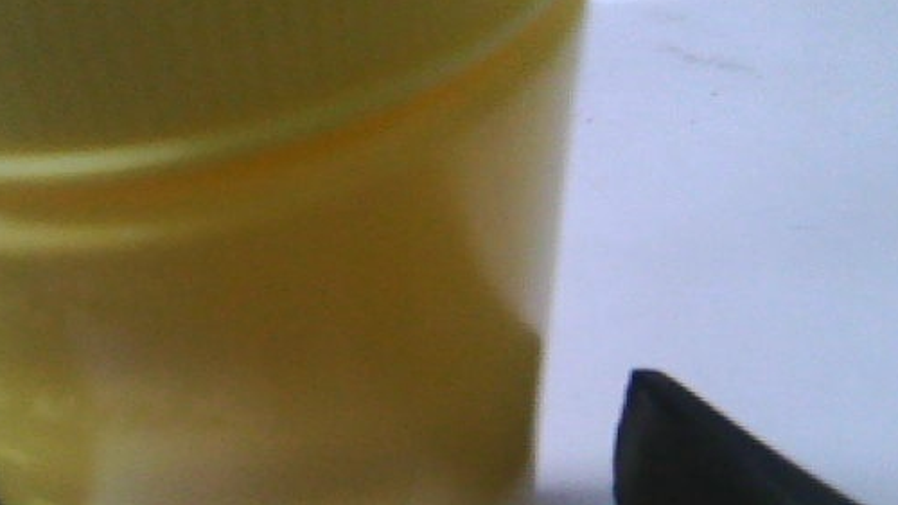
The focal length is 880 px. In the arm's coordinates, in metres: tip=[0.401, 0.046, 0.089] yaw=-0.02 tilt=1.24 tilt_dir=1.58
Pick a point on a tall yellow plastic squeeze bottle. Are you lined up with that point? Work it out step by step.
Tall yellow plastic squeeze bottle: at (166, 88)
Spot straight below the gripper: (352, 441)
Gap right in the image ≈ -0.017 m
Gap up in the image ≈ 0.021 m
Image right, in the arm's axes = (cos(yaw), sin(yaw)) = (cos(-0.02), sin(-0.02)) = (1.000, -0.020)
Image up, in the arm's axes = (-sin(yaw), cos(yaw)) = (0.020, 1.000)
Move = gap right × image right + gap up × image up = -0.017 × (1.000, -0.020) + 0.021 × (0.020, 1.000) = (-0.017, 0.021) m
Target = tip + move = (0.401, 0.046) + (-0.017, 0.021) = (0.384, 0.067) m
Length of the move = √((-0.017)² + 0.021²) = 0.027 m
Lined up (within 0.02 m)? 0.027 ≥ 0.02, so no
